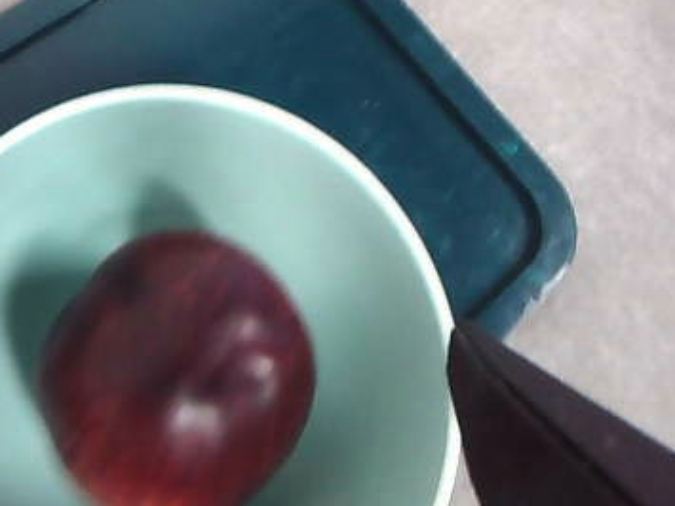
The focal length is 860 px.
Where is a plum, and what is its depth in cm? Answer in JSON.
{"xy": [177, 379], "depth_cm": 17.4}
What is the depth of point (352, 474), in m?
0.199
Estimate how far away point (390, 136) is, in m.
0.271
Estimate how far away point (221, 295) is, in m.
0.181
